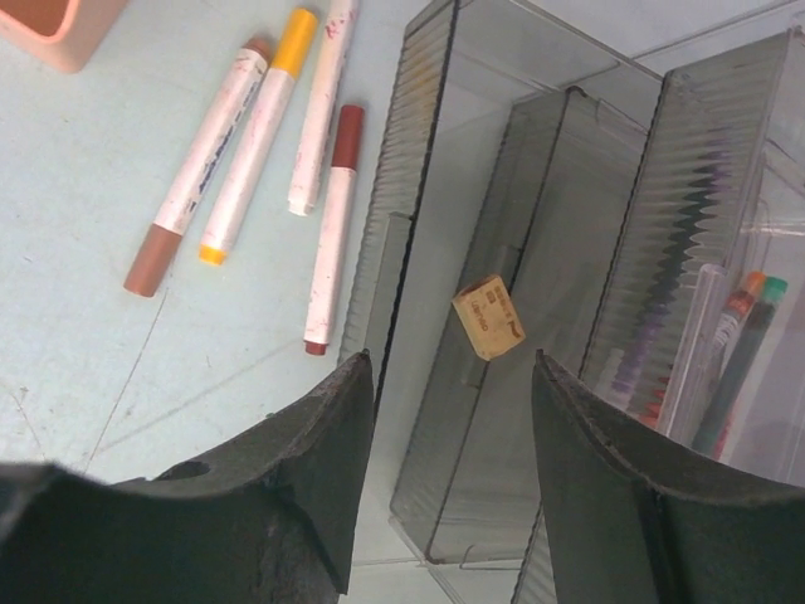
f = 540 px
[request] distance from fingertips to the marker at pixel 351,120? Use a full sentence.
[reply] The gap between the jaw tips and the marker at pixel 351,120 is about 16.0 centimetres.
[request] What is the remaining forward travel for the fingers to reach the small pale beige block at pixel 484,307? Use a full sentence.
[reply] Along where the gripper points, the separation between its tips and the small pale beige block at pixel 484,307 is 6.7 centimetres.
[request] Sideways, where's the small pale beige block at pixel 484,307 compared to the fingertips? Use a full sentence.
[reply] In the left-right direction, the small pale beige block at pixel 484,307 is displaced from the claw by 1.4 centimetres right.
